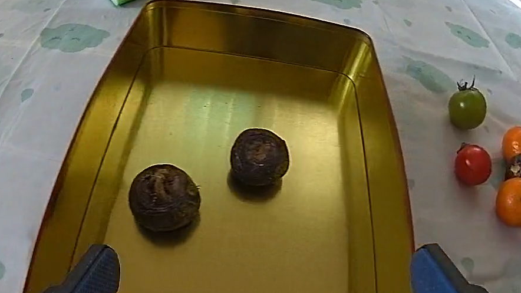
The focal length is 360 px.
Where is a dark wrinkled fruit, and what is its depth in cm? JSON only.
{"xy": [164, 200], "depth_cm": 18.3}
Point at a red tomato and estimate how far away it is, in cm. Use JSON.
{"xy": [472, 162], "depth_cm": 24.1}
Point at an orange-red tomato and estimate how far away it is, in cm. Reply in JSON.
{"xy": [518, 197], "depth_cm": 22.1}
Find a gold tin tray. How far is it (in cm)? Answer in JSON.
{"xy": [289, 282], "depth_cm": 19.3}
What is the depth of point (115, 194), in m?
0.21
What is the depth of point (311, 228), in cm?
21.6
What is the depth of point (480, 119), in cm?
27.6
